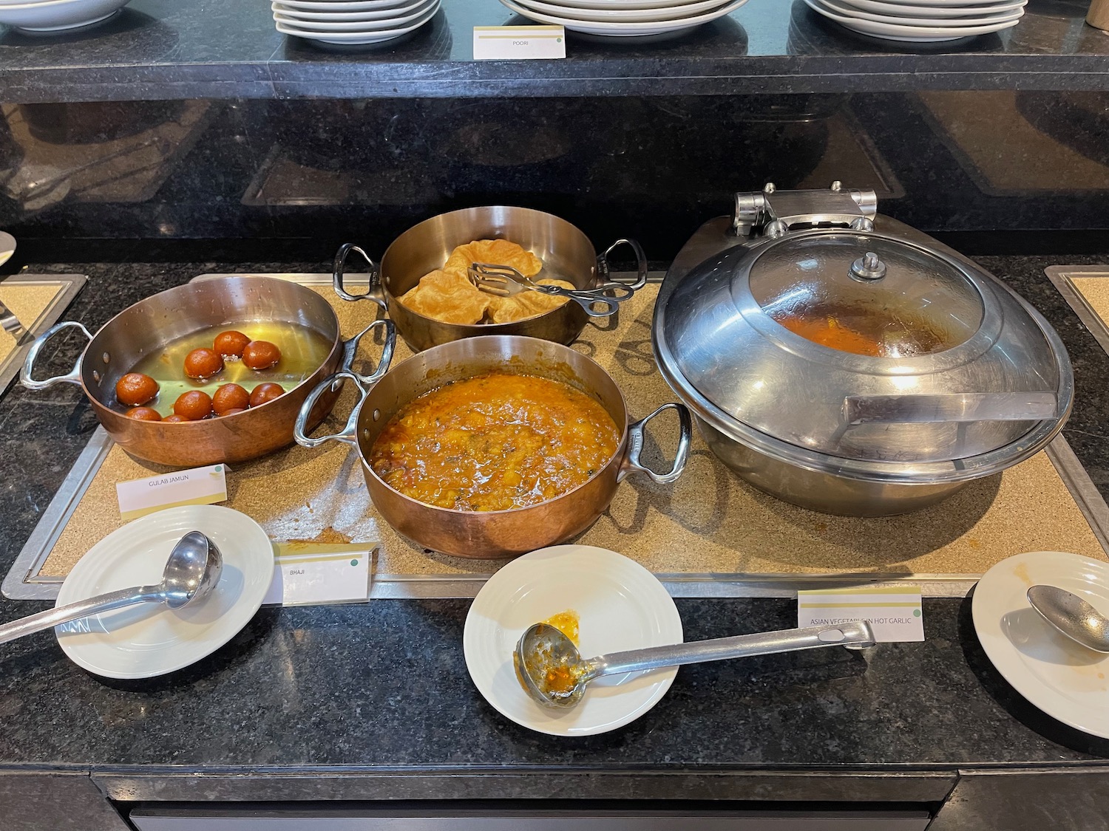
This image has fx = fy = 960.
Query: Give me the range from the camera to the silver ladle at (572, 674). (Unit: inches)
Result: approximately 29.9 in
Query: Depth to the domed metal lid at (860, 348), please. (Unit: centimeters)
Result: approximately 81.4 cm
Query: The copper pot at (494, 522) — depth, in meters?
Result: approximately 0.800 m
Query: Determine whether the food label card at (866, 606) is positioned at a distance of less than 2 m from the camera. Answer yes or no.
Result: yes
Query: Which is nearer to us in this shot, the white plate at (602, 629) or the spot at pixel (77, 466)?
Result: the white plate at (602, 629)
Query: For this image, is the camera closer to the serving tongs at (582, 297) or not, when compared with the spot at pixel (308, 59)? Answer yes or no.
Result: no
